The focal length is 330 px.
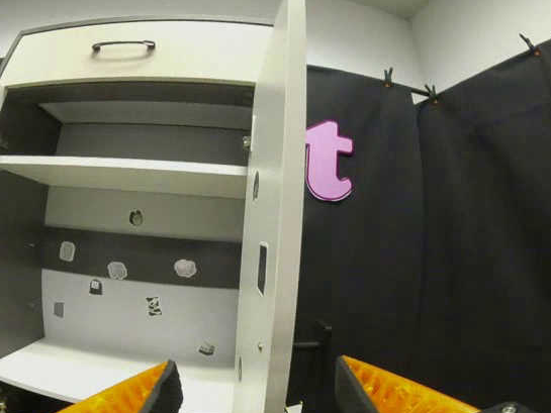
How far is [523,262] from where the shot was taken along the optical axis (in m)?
0.529

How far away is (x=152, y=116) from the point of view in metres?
0.499

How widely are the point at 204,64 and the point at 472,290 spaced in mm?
759

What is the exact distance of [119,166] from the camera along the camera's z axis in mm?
344

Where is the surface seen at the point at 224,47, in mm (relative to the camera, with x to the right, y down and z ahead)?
(-63, -239, 379)

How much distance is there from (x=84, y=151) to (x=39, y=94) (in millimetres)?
180

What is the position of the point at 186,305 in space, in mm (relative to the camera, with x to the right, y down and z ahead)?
(-158, 203, 542)

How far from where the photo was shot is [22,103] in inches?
14.36

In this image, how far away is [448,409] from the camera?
0.262 ft

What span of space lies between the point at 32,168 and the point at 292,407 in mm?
619

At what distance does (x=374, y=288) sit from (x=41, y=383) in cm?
74.2

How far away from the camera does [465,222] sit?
715mm

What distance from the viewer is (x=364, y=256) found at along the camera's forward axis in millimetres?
767

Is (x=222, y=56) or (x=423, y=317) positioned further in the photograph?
(x=423, y=317)

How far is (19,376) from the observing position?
30.6 centimetres

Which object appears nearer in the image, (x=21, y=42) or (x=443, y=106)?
(x=21, y=42)

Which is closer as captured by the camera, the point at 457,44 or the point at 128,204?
the point at 128,204
